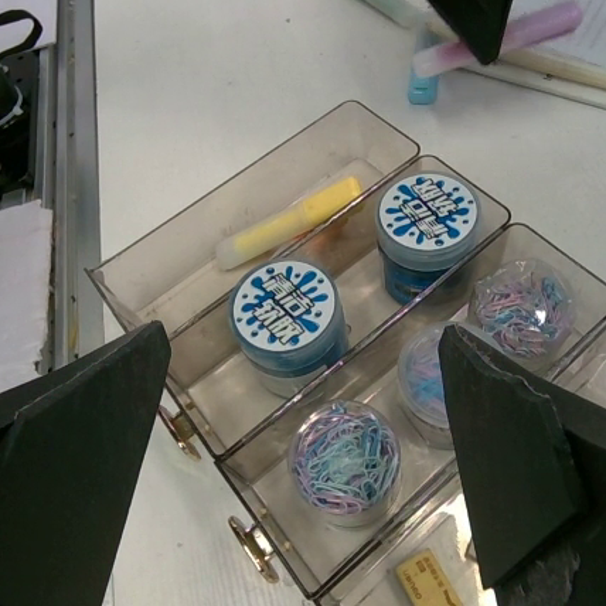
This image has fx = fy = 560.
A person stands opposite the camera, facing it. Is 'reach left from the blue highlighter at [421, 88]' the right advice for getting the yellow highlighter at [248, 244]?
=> no
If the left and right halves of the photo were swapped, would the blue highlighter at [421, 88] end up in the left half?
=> yes
